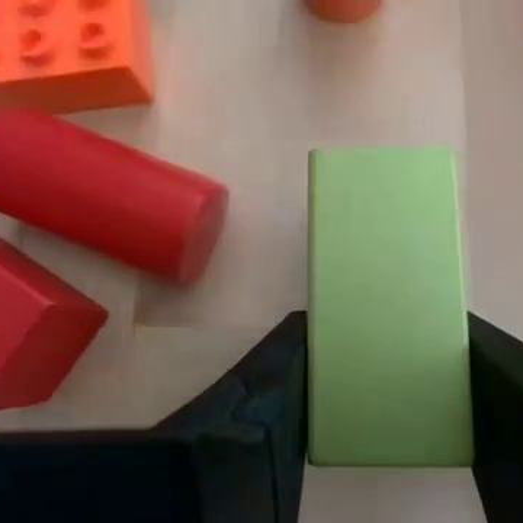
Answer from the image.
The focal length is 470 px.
If the hand sits mid-frame, which side of it, left or right, has more room to spare because of the light green block seen at x=391, y=419?
Answer:
left
If an outpainting tool extended the scene outward past the light green block seen at x=391, y=419, away from the red cylinder seen at x=135, y=208, which border would grow, left or right?
Answer:
right
If a crop mistakenly cut the red cylinder seen at x=135, y=208 out of the photo, which half was kept, right or left?
Answer:
right
